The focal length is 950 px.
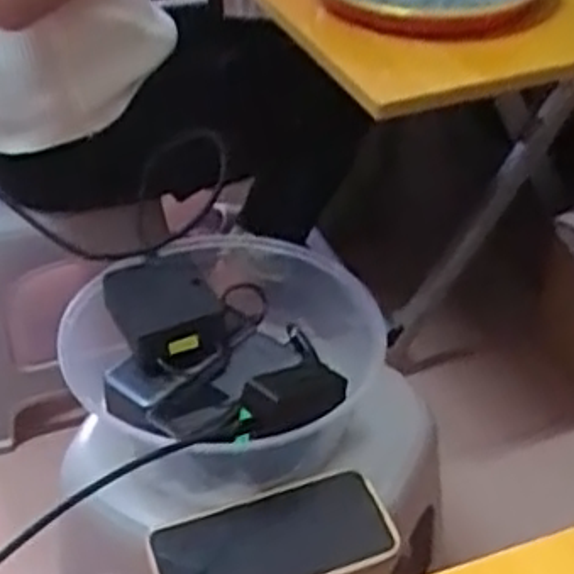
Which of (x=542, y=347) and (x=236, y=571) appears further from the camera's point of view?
(x=542, y=347)

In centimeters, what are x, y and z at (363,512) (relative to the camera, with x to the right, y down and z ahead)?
(5.8, 17.0, 71.9)

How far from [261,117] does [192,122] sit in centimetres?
8.3

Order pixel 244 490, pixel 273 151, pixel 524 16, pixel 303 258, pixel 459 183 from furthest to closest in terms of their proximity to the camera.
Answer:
pixel 459 183 → pixel 273 151 → pixel 524 16 → pixel 303 258 → pixel 244 490

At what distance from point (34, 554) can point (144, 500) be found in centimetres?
20.4

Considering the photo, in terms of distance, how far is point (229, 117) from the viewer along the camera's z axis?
3.380 feet

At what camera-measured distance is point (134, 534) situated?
687 millimetres

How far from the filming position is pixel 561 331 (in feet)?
4.37

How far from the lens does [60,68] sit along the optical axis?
34.26 inches

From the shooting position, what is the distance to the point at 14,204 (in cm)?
95.6

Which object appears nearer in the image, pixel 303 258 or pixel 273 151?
pixel 303 258

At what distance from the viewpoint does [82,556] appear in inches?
28.11

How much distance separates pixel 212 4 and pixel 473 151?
0.53 metres

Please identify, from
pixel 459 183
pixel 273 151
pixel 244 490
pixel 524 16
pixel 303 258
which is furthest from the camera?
pixel 459 183

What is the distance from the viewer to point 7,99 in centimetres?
90.1

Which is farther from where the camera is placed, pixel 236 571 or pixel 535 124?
pixel 535 124

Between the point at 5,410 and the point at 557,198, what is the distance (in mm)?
756

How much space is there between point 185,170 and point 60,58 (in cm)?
19.8

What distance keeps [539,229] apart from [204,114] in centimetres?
52.4

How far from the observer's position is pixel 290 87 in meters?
1.05

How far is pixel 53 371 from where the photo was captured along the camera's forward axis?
1107 millimetres

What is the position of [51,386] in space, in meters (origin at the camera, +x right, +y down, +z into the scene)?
(-0.279, 0.118, 1.115)

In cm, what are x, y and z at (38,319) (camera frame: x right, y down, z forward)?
(-30.5, 3.9, 115.4)
